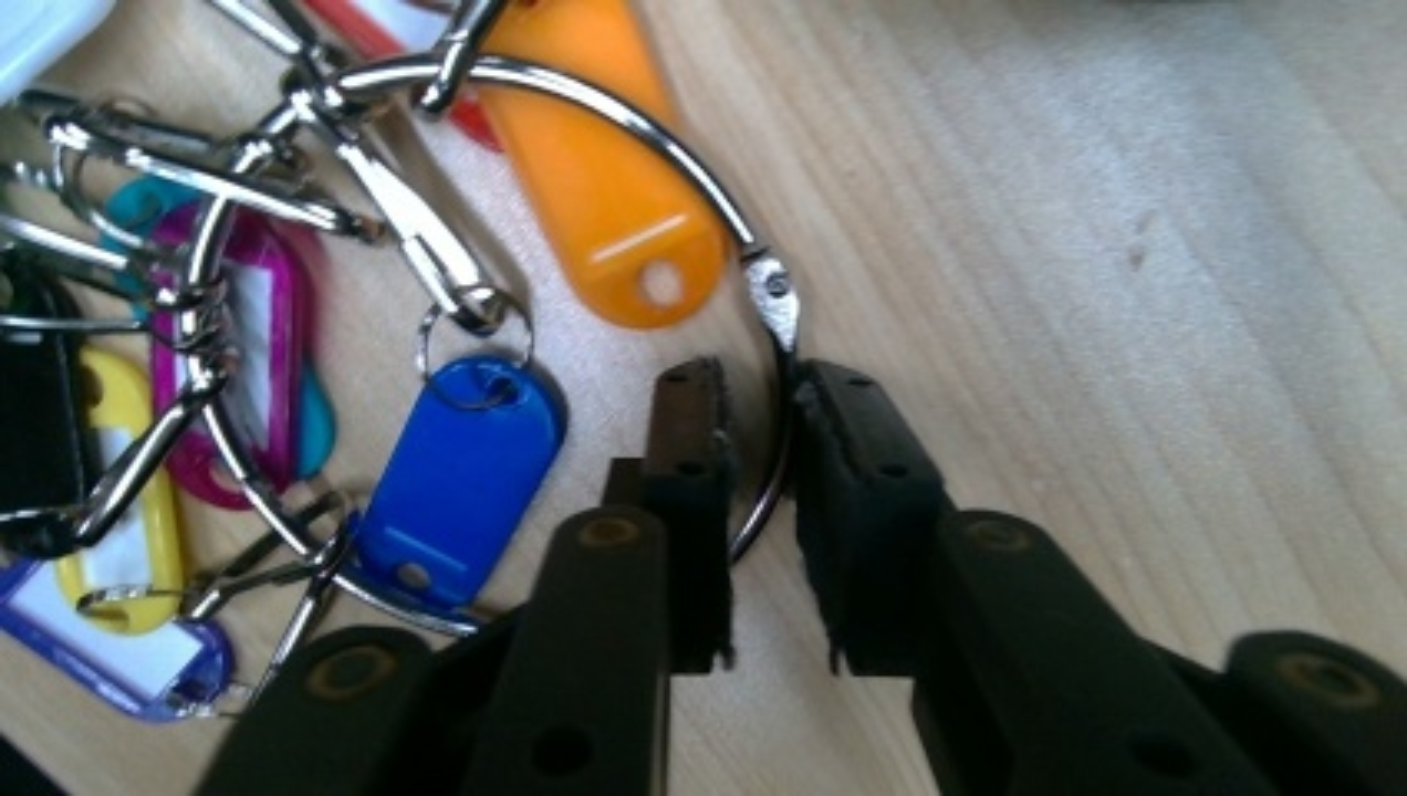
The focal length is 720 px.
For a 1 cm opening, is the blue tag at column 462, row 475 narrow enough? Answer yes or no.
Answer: No.
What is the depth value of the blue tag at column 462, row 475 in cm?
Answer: 11.1 cm or so.
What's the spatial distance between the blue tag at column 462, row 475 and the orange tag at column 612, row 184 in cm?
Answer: Approximately 5.0 cm.
